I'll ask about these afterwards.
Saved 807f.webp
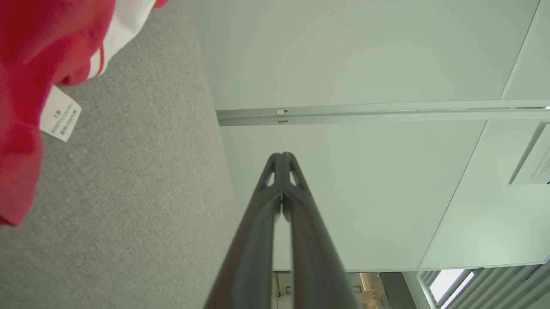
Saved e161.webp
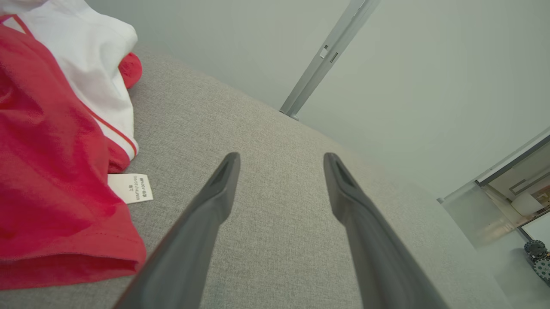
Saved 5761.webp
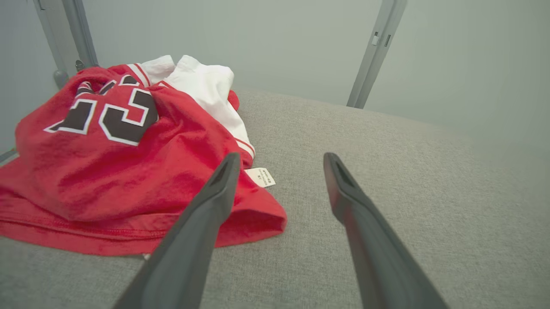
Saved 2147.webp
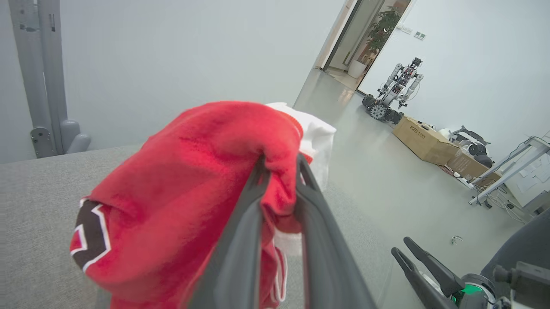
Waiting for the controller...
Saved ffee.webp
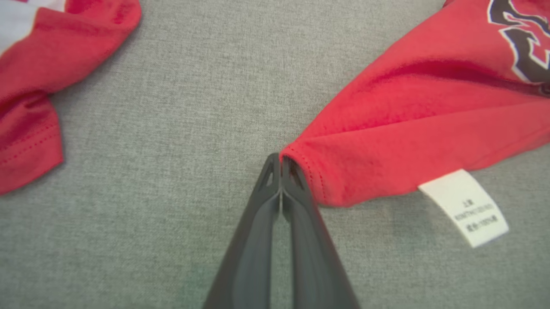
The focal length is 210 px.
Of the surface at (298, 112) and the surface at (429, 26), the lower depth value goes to the surface at (298, 112).
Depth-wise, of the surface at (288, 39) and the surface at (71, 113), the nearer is the surface at (71, 113).
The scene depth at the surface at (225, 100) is twelve centimetres.
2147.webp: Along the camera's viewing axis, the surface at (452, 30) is two hundred forty-nine centimetres out.
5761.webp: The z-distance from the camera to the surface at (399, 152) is thirty-one centimetres.
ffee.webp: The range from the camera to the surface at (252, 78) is thirteen centimetres.
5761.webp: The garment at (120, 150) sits seventeen centimetres from the camera.
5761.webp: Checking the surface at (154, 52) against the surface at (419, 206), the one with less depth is the surface at (419, 206).
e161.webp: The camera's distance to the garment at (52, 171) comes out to twelve centimetres.
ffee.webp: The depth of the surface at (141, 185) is ten centimetres.
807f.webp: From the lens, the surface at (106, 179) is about fifteen centimetres away.
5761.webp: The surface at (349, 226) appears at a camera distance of eight centimetres.
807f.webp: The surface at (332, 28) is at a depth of fifty-one centimetres.
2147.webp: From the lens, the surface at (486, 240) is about one hundred thirty-seven centimetres away.
